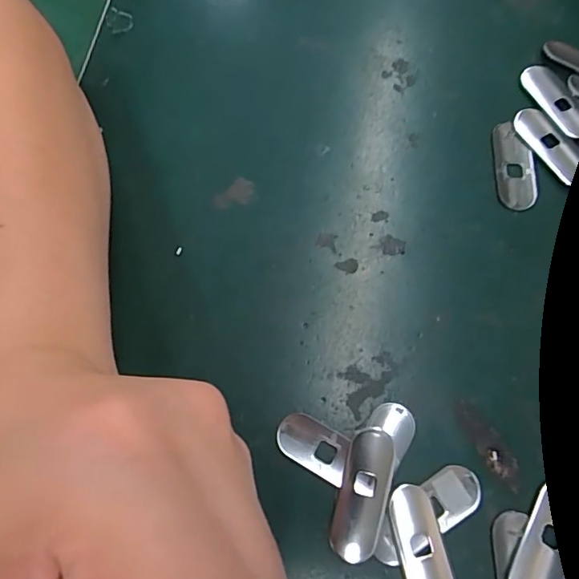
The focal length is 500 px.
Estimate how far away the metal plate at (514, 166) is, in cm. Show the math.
Edges: (508, 121), (519, 211)
Real span ≈ 4.6 cm
Span in pixels = √((519 − 508)² + (211 − 121)²) = 91 px
Distance = focal length × real span ÷ span in pixels = 500 × 4.6 ÷ 91 = 25.3 cm
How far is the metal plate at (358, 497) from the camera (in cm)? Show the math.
Edges: (378, 430), (347, 562)
Real span ≈ 5.5 cm
Span in pixels = √((378 − 347)² + (562 − 430)²) = 136 px
Distance = focal length × real span ÷ span in pixels = 500 × 5.5 ÷ 136 = 20.2 cm
